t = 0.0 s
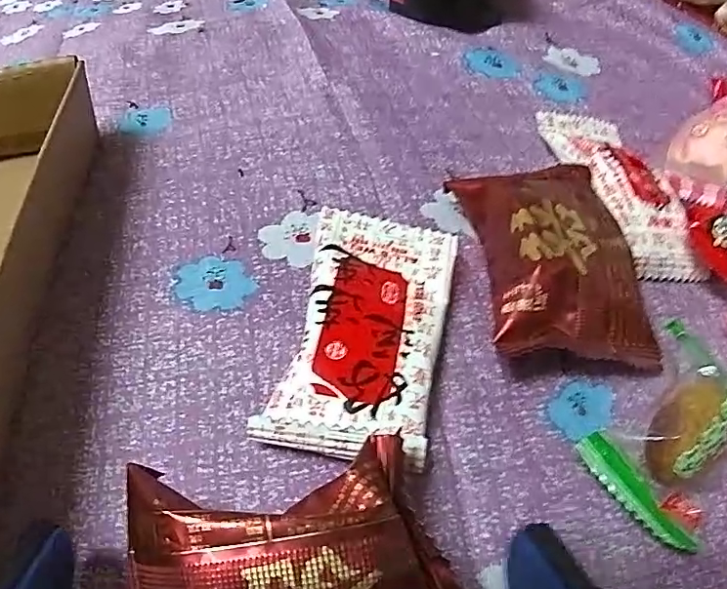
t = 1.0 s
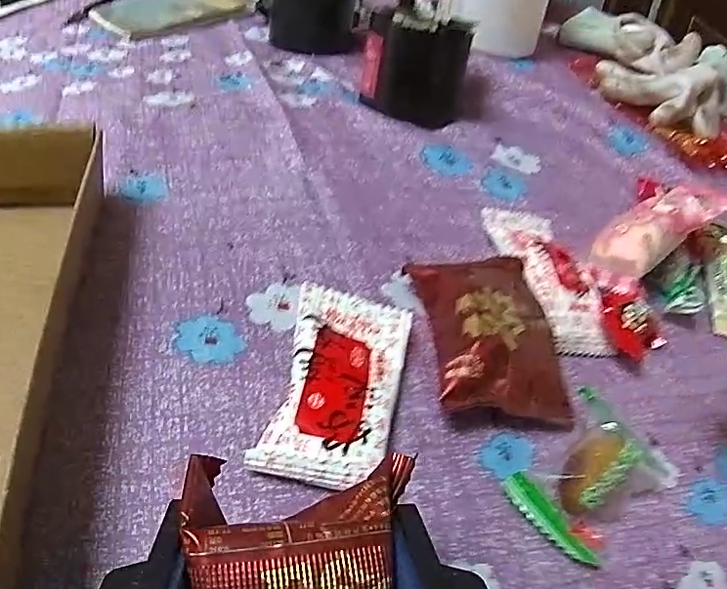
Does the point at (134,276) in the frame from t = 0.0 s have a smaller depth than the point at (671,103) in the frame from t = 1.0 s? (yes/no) Yes.
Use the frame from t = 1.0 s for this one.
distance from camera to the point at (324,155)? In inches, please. 11.1 inches.
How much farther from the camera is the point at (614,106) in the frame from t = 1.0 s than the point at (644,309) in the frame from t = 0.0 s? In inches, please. 10.2 inches.
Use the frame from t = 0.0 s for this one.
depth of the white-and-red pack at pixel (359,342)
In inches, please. 5.5 inches.
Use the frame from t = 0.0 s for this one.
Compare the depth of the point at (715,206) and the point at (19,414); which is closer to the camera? The point at (19,414).
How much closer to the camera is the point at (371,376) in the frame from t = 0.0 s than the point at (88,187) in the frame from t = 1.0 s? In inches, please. 2.4 inches.
